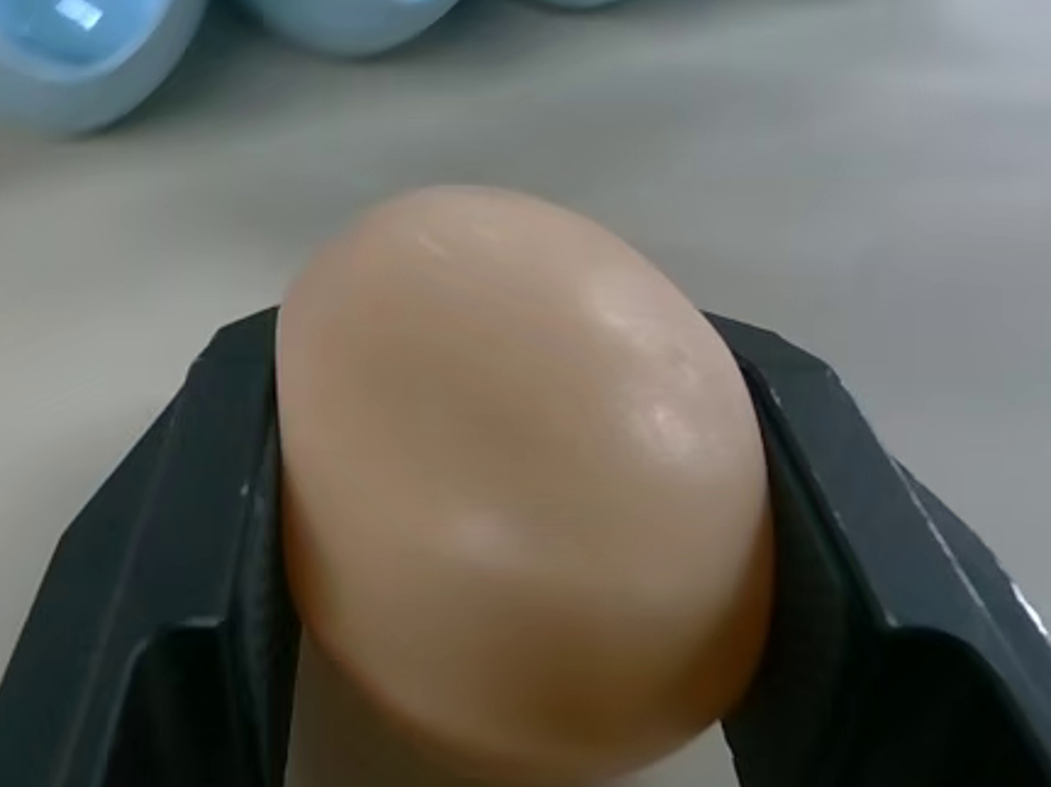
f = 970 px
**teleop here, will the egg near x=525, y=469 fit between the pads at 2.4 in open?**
Yes

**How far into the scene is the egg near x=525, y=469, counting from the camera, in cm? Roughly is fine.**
Roughly 7 cm from the viewpoint.

